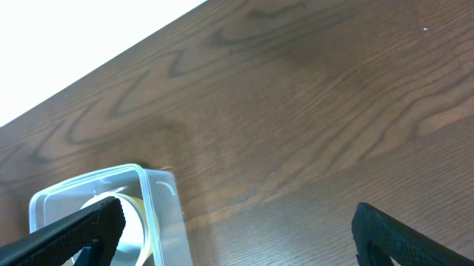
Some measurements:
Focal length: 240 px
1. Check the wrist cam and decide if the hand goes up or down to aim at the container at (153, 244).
Direction: down.
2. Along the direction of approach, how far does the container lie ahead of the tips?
11.8 cm.
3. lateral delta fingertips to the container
9.1 cm to the left or so.
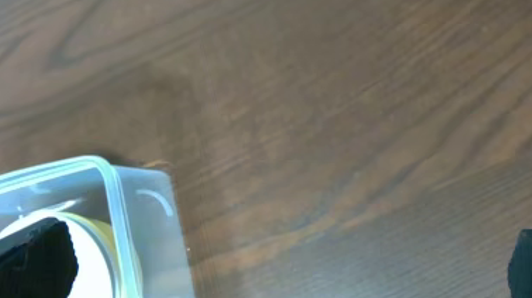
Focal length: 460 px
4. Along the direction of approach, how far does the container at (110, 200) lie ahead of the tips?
16.1 cm.
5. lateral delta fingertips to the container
11.1 cm to the left or so.
